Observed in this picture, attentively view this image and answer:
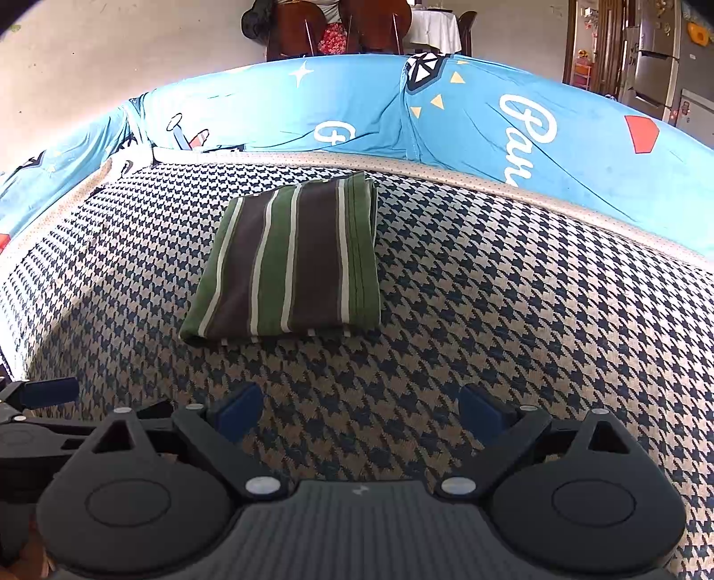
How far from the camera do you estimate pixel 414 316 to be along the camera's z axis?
0.272 m

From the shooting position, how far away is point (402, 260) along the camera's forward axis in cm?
31.5

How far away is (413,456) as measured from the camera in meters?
0.195

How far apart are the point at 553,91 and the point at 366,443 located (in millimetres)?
461

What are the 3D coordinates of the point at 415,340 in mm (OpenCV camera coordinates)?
(44, 24, 257)

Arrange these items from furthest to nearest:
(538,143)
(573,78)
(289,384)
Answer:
(573,78) > (538,143) > (289,384)

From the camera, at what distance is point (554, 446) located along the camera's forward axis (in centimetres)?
7.3

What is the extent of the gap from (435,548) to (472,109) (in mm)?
467

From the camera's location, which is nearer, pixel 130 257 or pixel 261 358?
pixel 261 358

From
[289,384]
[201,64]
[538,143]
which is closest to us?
[289,384]

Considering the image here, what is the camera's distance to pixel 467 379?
23.1 cm

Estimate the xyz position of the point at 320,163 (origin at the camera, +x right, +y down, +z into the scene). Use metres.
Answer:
(-0.059, -0.222, 0.469)

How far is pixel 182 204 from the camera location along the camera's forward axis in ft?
1.448

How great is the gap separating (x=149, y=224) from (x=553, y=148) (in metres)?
0.580

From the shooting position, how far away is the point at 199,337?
0.270 m

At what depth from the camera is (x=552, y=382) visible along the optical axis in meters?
0.220

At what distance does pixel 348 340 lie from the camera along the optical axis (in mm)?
261

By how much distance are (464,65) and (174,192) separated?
1.609 ft

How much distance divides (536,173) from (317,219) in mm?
301

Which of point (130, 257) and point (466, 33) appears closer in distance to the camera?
point (130, 257)

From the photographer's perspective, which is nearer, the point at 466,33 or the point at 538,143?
the point at 538,143

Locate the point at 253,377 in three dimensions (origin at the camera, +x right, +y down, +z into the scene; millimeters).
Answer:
(-81, 51, 242)

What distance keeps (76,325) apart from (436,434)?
39.8cm
